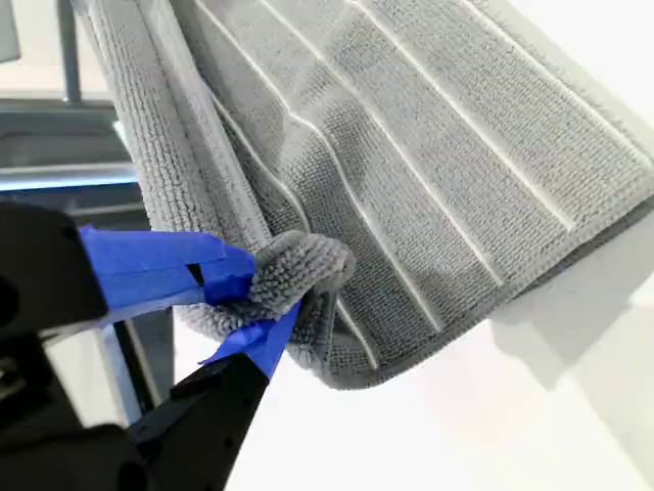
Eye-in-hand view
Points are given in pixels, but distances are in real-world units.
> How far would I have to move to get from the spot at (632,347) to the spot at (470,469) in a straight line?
Around 3.9 inches
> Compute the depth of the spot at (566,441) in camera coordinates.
Around 6.8 inches
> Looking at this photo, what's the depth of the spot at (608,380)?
Around 6.2 inches
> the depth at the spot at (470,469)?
Around 8.3 inches
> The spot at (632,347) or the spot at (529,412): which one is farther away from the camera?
The spot at (529,412)
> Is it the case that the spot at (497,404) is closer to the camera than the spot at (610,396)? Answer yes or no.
No
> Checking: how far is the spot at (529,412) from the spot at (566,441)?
Around 0.6 inches
